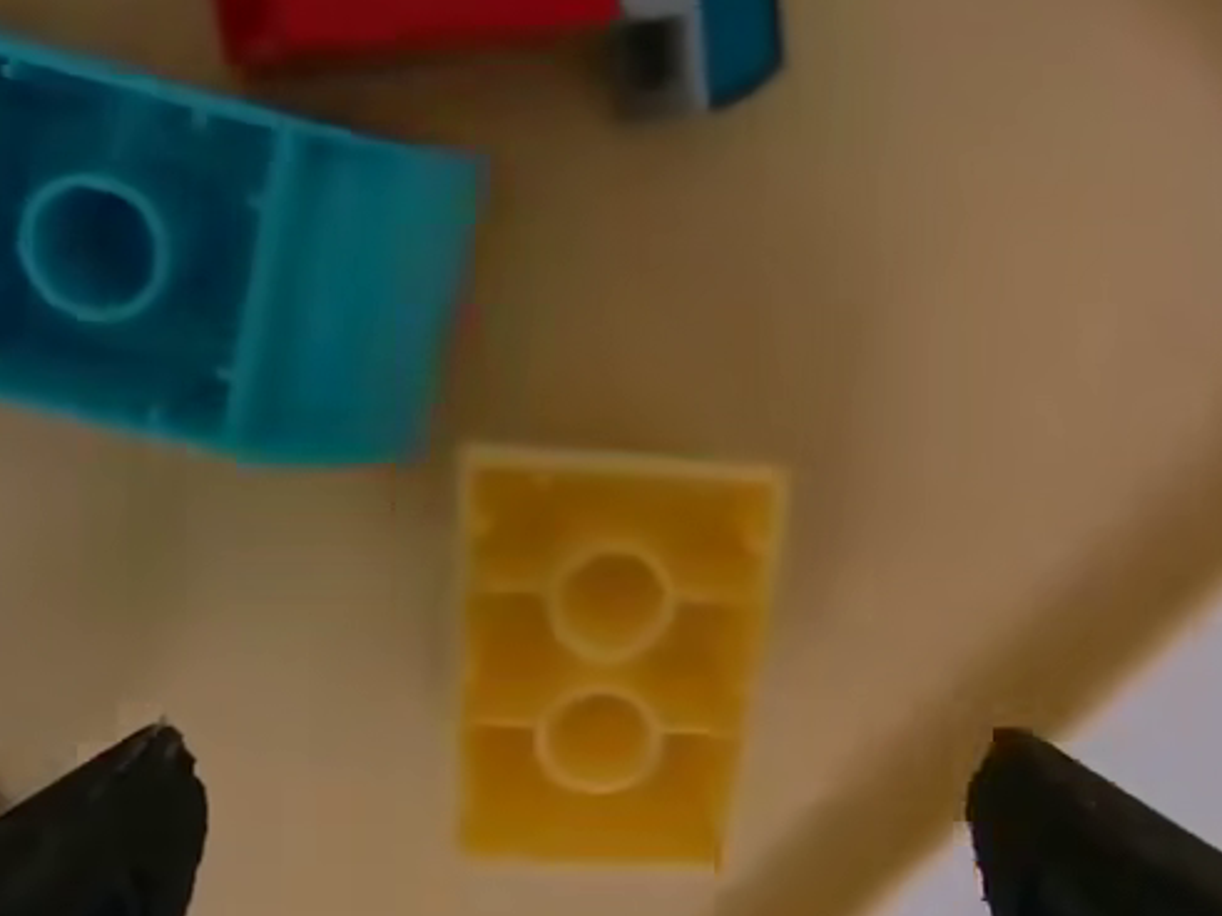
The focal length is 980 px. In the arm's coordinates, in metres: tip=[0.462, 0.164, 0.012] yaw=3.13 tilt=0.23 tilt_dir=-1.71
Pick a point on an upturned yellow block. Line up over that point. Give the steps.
Upturned yellow block: at (611, 660)
Going straight down, the gripper lands at: (578, 736)
Offset right in the image ≈ 0.003 m
Offset up in the image ≈ 0.009 m
Image right, in the arm's axes = (cos(yaw), sin(yaw)) = (cos(3.13), sin(3.13)) = (-1.000, 0.012)
Image up, in the arm's axes = (-sin(yaw), cos(yaw)) = (-0.012, -1.000)
Move = offset right · image right + offset up · image up = 0.003 · (-1.000, 0.012) + 0.009 · (-0.012, -1.000) = (-0.003, -0.009) m
Goal = tip + move = (0.462, 0.164) + (-0.003, -0.009) = (0.459, 0.155) m
Length of the move = √((-0.003)² + (-0.009)²) = 0.009 m
Lined up already (within 0.02 m)? 0.009 < 0.02, so yes
